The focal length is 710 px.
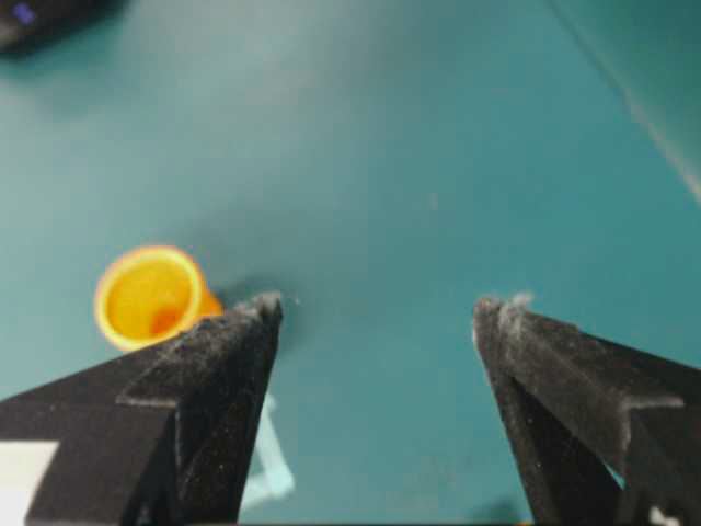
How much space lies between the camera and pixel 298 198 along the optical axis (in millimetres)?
450

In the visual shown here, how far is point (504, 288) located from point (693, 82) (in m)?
0.176

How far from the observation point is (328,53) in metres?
0.484

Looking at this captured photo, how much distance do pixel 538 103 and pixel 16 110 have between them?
0.365 metres

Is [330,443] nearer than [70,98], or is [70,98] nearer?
[330,443]

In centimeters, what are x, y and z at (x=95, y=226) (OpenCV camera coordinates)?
(-16.5, -3.1, 46.8)

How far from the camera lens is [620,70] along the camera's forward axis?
44.4cm

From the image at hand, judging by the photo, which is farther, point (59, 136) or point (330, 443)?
point (59, 136)

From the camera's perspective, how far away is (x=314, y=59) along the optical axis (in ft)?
1.588

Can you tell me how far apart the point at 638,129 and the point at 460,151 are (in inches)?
4.15

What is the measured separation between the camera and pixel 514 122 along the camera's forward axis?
0.442 meters

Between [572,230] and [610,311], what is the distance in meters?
0.052

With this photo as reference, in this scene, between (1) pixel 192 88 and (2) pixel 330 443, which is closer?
(2) pixel 330 443

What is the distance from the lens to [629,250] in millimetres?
403

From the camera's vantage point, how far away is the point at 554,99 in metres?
0.442

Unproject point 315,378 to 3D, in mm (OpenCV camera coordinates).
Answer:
(-17, 60, 408)

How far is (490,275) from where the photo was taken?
0.412m

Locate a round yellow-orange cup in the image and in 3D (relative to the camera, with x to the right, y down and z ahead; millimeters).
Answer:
(148, 294), at (-115, 12, 415)
